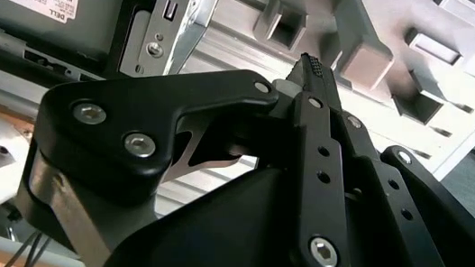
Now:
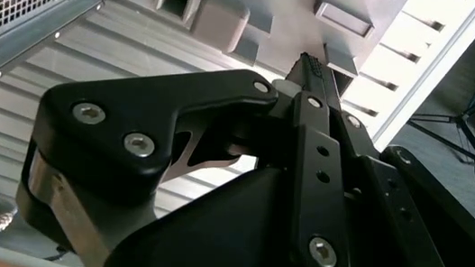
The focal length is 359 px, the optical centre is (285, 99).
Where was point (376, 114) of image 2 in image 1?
[449, 134]
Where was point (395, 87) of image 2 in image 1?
[471, 110]
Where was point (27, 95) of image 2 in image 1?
hidden
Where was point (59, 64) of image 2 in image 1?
hidden
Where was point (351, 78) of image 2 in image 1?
[440, 104]
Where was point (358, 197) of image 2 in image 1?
on the gripper
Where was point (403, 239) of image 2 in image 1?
on the gripper
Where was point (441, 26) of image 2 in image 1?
out of view
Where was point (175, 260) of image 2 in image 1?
on the gripper
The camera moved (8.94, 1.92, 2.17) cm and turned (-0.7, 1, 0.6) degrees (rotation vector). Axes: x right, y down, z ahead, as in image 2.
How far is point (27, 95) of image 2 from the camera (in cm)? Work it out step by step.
In image 1: hidden, so can't triangulate
Depth by eye ≈ 41.3 cm
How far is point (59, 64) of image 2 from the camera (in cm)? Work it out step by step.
In image 1: hidden, so can't triangulate
Depth by eye ≈ 39.0 cm
